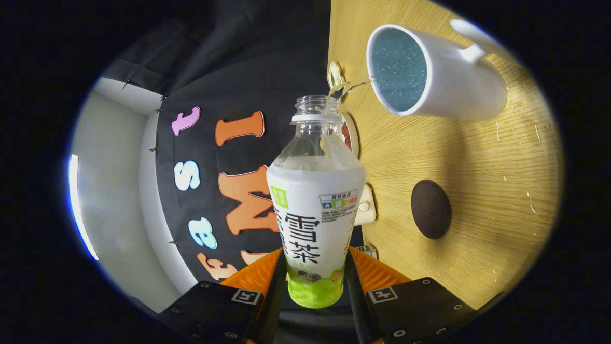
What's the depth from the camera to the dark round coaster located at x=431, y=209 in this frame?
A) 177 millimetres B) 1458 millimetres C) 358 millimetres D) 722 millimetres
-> A)
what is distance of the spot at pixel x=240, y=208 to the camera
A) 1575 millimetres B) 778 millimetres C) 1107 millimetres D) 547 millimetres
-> B)
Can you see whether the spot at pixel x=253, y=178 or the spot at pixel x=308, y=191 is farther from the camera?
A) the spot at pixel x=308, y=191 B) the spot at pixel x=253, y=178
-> B)
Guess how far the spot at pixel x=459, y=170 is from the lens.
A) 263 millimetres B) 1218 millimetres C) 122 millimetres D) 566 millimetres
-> C)
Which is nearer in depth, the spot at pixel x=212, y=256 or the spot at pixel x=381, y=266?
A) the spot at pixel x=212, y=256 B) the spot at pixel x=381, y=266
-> B)
